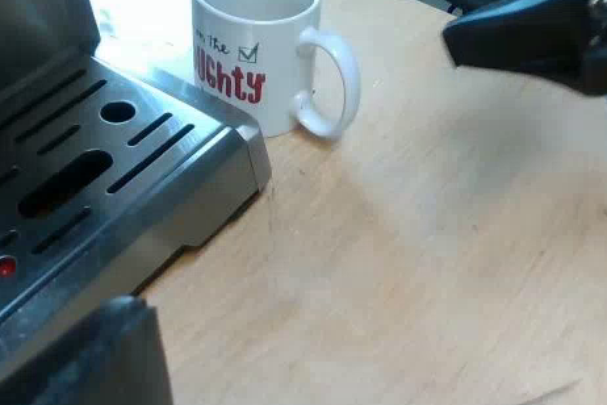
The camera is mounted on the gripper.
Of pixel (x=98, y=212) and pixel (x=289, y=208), pixel (x=98, y=212) is higher.
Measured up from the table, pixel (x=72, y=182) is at 5 centimetres.
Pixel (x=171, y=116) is 6 centimetres above the table.
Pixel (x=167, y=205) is 5 centimetres above the table.
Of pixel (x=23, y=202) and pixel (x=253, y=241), pixel (x=253, y=241) is lower.
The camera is 36 centimetres above the table.
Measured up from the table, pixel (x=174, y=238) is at 3 centimetres.
